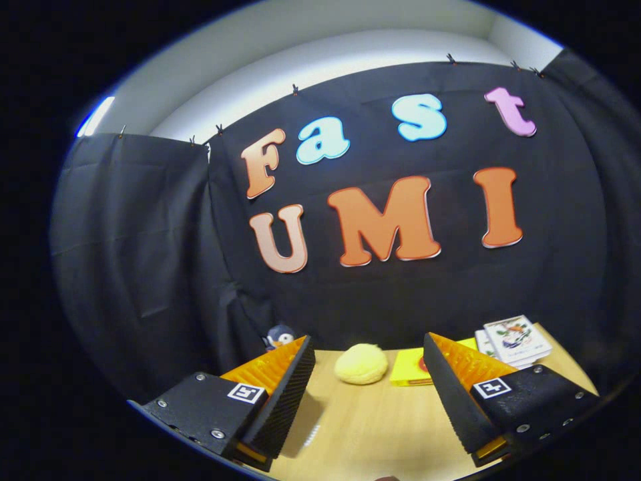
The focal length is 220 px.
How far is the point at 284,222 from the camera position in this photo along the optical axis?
94.4 cm

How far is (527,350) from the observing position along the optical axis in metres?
0.301

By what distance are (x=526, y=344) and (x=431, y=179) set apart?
674mm

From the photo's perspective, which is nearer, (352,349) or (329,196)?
(352,349)

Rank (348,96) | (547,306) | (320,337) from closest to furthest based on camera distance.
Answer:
1. (547,306)
2. (348,96)
3. (320,337)

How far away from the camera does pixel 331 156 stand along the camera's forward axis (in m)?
0.809

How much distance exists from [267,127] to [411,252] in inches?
38.76

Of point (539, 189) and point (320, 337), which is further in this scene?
point (320, 337)

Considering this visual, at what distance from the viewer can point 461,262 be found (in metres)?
0.614

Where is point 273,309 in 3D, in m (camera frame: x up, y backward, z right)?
(-0.412, -1.101, -0.264)

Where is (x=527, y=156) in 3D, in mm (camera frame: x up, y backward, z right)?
(367, -458, 698)

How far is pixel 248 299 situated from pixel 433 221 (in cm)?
99.6

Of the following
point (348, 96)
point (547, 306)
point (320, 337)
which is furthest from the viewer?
point (320, 337)

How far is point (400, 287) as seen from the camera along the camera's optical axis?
72.5 cm

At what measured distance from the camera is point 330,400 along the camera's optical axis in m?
0.496

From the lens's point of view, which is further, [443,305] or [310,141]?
[310,141]

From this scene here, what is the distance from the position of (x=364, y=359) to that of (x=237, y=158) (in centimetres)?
122.8

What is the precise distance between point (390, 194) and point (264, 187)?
0.597 meters

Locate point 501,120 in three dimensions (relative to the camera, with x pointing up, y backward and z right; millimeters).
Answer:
(536, -477, 621)

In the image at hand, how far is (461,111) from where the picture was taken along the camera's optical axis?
21.57 inches

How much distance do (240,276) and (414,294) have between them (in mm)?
879

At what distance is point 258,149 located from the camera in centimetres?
100.8

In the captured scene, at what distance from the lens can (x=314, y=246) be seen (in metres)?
0.880
